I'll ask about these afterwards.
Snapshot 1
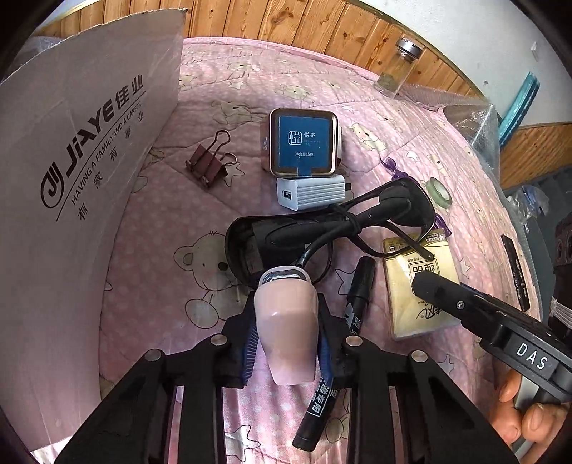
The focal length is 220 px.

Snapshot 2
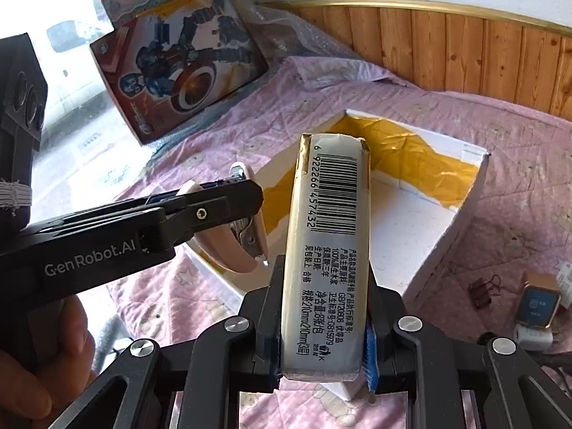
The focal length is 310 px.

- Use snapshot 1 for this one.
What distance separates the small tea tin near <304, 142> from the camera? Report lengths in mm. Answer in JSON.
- {"estimate_mm": 132}
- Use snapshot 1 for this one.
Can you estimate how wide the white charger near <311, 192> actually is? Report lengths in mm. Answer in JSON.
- {"estimate_mm": 21}
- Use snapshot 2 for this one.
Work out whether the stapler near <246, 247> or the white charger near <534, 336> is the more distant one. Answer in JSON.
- {"estimate": "white charger"}
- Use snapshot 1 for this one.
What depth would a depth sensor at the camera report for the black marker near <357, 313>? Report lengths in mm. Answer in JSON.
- {"estimate_mm": 127}
